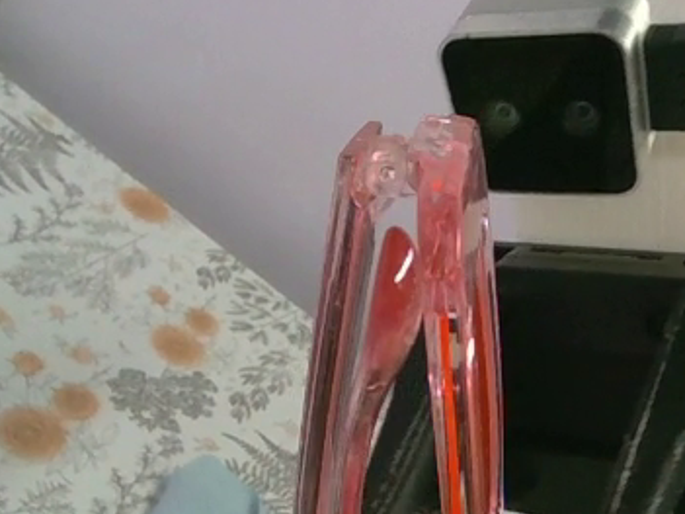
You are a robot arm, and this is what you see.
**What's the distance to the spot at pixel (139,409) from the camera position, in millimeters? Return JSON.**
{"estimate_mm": 584}

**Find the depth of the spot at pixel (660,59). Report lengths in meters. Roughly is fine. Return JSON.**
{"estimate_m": 0.17}

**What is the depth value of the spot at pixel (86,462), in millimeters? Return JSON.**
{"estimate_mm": 529}

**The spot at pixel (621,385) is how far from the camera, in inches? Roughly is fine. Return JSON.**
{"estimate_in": 7}

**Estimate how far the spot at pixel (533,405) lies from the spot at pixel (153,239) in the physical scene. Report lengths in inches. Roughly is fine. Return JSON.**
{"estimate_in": 23}

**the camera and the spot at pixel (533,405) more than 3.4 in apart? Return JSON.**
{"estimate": true}

